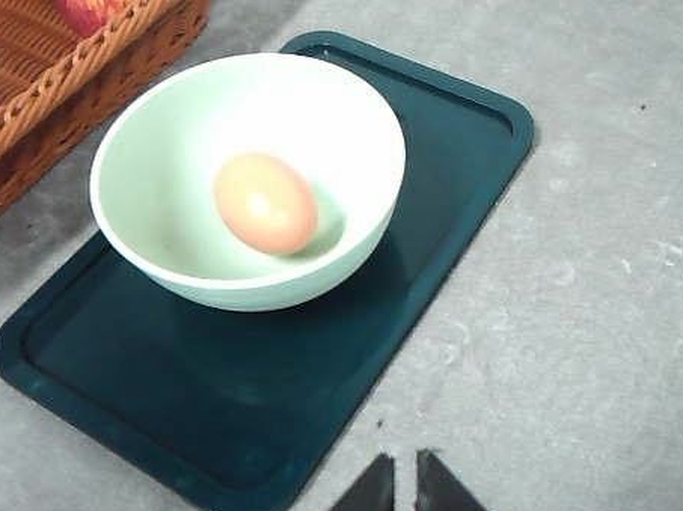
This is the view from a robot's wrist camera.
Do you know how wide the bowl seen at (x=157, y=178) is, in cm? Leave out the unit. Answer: 13
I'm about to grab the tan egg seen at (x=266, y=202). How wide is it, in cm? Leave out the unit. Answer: 5
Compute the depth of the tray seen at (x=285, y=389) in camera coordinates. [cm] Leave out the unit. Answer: 30
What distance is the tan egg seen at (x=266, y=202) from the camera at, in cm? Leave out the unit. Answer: 31
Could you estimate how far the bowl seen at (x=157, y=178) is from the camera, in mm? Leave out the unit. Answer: 318
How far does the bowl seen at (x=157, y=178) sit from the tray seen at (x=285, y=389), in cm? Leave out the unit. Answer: 12
